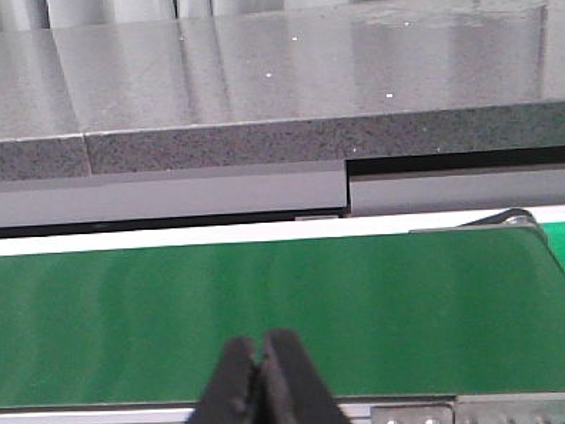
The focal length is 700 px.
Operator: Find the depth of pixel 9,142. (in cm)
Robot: 59.7 cm.
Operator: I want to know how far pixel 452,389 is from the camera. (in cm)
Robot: 30.2 cm.
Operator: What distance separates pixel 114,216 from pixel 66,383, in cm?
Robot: 32.5 cm.
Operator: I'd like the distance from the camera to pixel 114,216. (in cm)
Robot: 63.8 cm.
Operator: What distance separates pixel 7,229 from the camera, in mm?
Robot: 651 mm.
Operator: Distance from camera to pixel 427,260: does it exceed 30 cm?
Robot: Yes.
